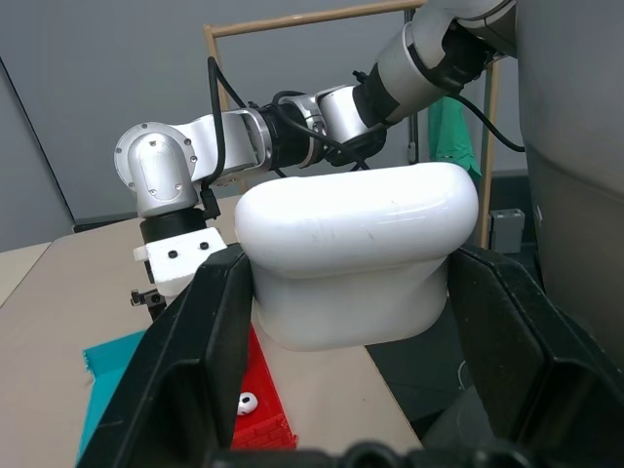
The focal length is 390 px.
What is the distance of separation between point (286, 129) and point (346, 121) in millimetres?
61

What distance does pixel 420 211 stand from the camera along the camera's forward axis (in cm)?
8.0

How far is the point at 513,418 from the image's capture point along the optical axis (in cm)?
6.7

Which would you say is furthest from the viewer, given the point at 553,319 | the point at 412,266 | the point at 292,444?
the point at 292,444

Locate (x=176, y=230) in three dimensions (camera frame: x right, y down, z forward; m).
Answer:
(-0.098, -0.003, 0.279)

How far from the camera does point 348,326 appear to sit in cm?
9.9

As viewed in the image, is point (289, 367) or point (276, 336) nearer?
point (276, 336)

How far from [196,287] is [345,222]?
0.033 metres

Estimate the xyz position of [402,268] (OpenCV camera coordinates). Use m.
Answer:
(0.021, 0.008, 0.092)

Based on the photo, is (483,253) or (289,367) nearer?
(483,253)

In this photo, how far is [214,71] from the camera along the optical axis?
29.8cm

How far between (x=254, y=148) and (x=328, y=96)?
0.096 metres

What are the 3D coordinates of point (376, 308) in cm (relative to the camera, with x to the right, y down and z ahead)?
(1.6, 1.9, 9.8)

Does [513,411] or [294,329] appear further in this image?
[294,329]

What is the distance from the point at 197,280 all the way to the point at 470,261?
0.198 feet

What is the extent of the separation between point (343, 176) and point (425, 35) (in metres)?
0.265

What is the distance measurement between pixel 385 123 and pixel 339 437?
274mm

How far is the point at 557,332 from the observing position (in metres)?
0.062

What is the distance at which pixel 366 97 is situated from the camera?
36.2 centimetres

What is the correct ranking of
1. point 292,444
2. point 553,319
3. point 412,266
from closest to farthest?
point 553,319 → point 412,266 → point 292,444

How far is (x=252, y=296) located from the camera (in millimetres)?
99

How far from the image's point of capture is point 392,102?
13.61 inches

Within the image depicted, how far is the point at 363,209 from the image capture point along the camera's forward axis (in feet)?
0.264
